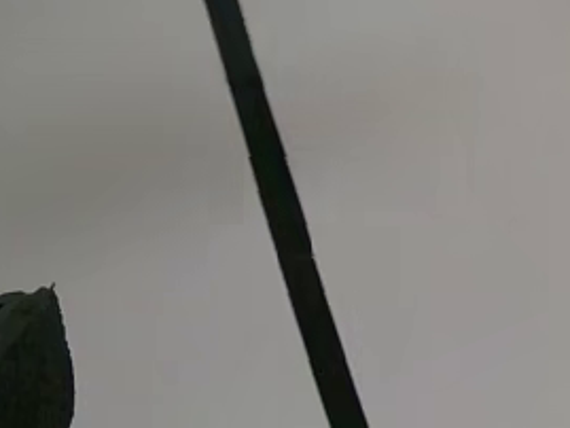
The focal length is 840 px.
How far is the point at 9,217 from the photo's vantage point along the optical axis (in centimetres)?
46.0

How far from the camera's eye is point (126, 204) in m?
0.457

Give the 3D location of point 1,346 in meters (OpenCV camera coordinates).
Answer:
(-0.033, 0.016, 0.103)

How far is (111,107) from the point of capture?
18.76 inches

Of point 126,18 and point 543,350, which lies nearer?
point 543,350

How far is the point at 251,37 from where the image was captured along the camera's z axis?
1.590 ft

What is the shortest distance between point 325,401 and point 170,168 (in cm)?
15.0

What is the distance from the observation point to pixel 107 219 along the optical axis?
455mm

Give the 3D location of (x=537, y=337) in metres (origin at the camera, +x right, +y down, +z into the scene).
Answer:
(0.130, 0.064, 0.414)

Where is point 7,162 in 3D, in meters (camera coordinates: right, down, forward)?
(-0.145, -0.027, 0.471)

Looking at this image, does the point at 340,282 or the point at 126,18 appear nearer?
the point at 340,282

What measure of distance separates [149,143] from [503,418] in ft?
0.778

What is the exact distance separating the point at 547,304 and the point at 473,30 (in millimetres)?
165

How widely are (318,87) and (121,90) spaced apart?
108 mm

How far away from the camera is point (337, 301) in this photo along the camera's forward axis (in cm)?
42.9

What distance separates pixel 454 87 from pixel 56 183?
0.221m

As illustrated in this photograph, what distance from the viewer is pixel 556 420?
0.399 metres

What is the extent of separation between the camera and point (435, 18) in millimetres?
480

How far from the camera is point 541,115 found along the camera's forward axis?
45.5 centimetres

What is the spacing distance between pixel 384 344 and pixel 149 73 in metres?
0.200
